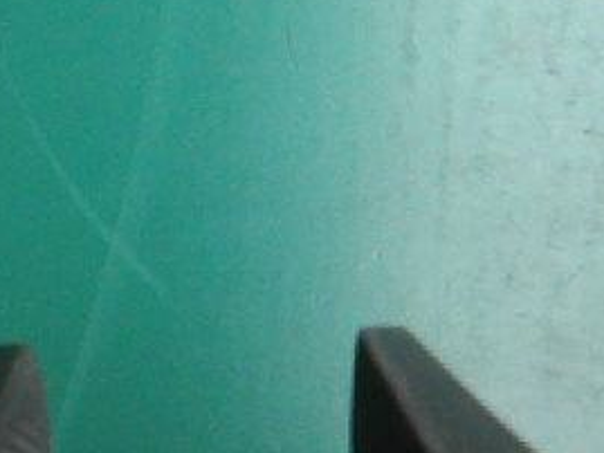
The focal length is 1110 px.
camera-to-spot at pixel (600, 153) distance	296 millimetres
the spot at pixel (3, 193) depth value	298 millimetres
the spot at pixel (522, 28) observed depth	306 millimetres
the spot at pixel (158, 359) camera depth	284 millimetres
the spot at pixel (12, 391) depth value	103 millimetres
